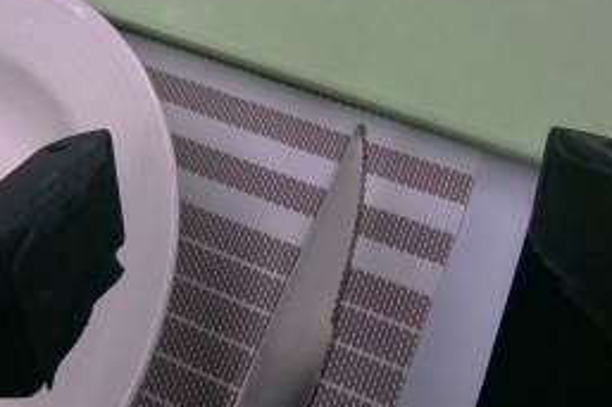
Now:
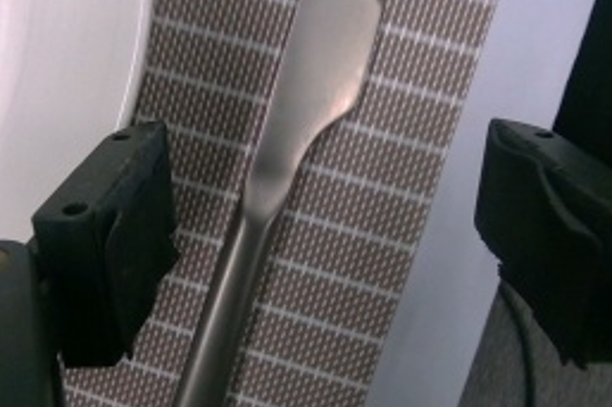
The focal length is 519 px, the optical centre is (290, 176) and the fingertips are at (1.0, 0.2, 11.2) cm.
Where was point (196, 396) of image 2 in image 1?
out of view
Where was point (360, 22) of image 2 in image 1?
[317, 335]
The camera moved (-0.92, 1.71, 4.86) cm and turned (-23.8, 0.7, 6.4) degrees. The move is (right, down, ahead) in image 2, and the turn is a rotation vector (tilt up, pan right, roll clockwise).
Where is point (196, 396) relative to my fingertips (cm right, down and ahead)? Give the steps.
Match in image 1: out of view, so can't triangulate
Estimated depth ≈ 13.7 cm
Right of the camera = (x − centre x) × depth ÷ focal length = (196 − 290) × 13.7 ÷ 519 = -2.5 cm
Down from the camera = (y − centre y) × depth ÷ focal length = (396 − 176) × 13.7 ÷ 519 = 5.8 cm
Offset = (right, down, depth) − fingertips = (-2.5, 5.8, 13.7) − (1.0, 0.2, 11.2) = (-3.5, 5.6, 2.5) cm
Between the fingers? no
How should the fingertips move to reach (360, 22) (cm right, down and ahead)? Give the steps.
Match in image 1: (317, 335)
Lens distortion: small
With the camera's turn undone = (317, 335) rotated by (23.8, -0.7, -6.4) degrees = (315, 111)
Parallax in y = 111 − 22 = 89 px
Pixels from centre = 111 − 176 = -65 px
Depth = (focal length × move down − pixels from centre × move ahead) ÷ parallax = (519 × 1.71 − (-65) × 4.86) ÷ 89 = (887.49 − (-315.9)) ÷ 89 = 1203.39 ÷ 89 = 13.5 cm
Right of the camera = (x − centre x) × depth ÷ focal length = (360 − 290) × 13.5 ÷ 519 = 1.8 cm
Down from the camera = (y − centre y) × depth ÷ focal length = (22 − 176) × 13.5 ÷ 519 = -4.0 cm
Offset = (right, down, depth) − fingertips = (1.8, -4.0, 13.5) − (1.0, 0.2, 11.2) = (0.8, -4.2, 2.3) cm
Between the fingers? no
